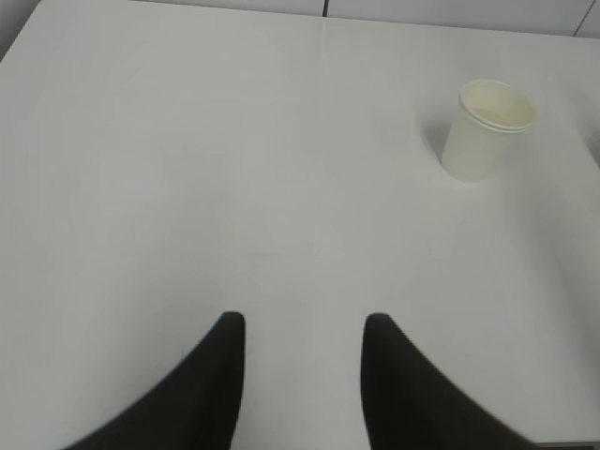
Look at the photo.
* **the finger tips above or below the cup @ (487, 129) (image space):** below
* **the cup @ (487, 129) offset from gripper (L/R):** right: 17 cm
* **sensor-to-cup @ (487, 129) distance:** 43 cm
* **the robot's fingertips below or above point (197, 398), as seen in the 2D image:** above
